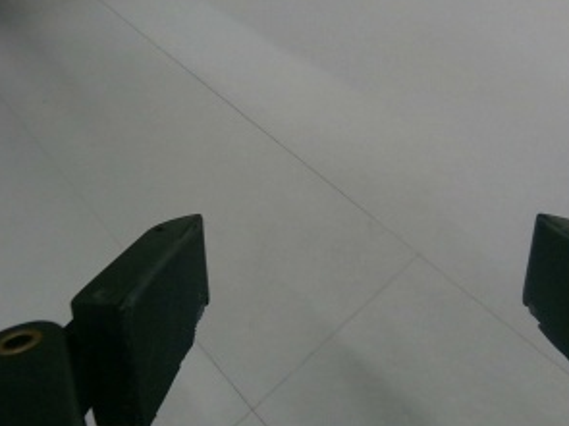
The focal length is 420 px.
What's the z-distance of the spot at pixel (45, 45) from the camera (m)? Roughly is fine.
It's about 0.28 m away.

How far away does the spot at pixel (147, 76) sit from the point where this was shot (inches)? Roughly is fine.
10 in, roughly.

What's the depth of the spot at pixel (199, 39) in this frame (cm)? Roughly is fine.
29 cm or so.

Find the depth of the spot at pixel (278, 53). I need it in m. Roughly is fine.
About 0.28 m from the camera.

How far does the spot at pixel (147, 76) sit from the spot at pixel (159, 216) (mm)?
Roughly 108 mm in a straight line.

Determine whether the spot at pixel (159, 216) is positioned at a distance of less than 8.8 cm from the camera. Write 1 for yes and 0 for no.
0

